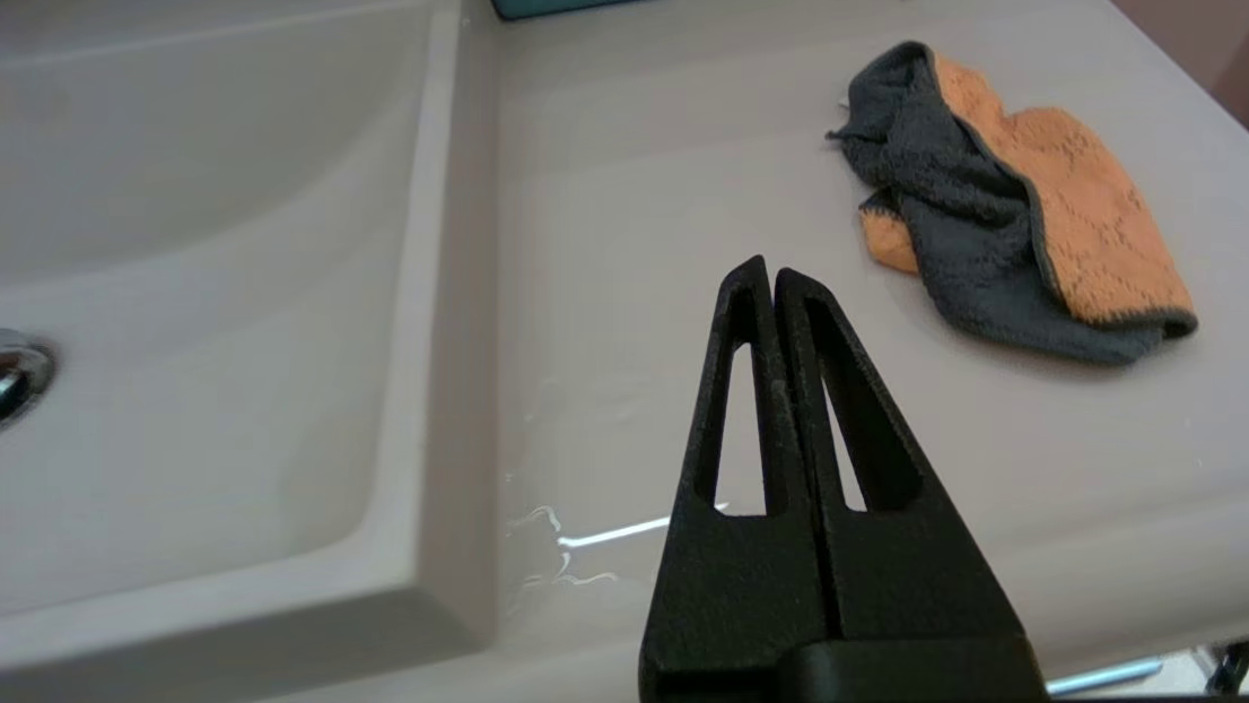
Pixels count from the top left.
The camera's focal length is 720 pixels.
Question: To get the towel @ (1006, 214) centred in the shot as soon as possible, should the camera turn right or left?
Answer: right

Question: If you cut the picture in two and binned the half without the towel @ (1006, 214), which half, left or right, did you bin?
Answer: left

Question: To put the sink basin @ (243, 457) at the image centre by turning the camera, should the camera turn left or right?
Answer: left

